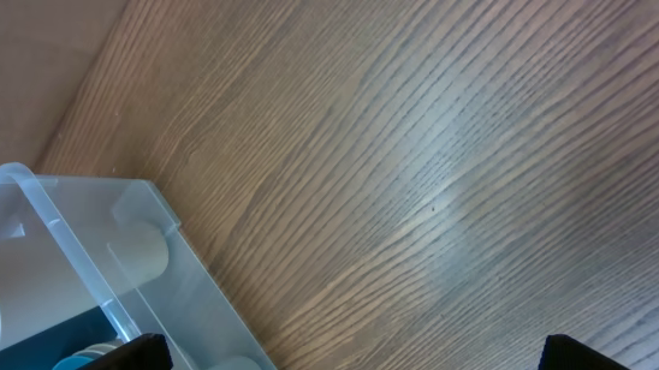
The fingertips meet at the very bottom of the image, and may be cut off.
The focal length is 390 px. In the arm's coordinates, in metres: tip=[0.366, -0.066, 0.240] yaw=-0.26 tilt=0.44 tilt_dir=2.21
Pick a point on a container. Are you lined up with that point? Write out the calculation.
Container: at (83, 230)
Going straight down, the gripper lands at: (453, 213)
Offset right in the picture ~ -0.286 m
Offset up in the picture ~ -0.016 m
Picture right, in the arm's axes = (cos(yaw), sin(yaw)) = (cos(-0.26), sin(-0.26)) = (0.966, -0.257)
Picture up, in the arm's axes = (-sin(yaw), cos(yaw)) = (0.257, 0.966)
Move = offset right * picture right + offset up * picture up = -0.286 * (0.966, -0.257) + (-0.016) * (0.257, 0.966) = (-0.280, 0.058) m
New position = tip + move = (0.366, -0.066) + (-0.280, 0.058) = (0.086, -0.008) m
Length of the move = sqrt((-0.280)**2 + 0.058**2) = 0.286 m
Lined up (within 0.02 m)? 0.286 >= 0.02, so no
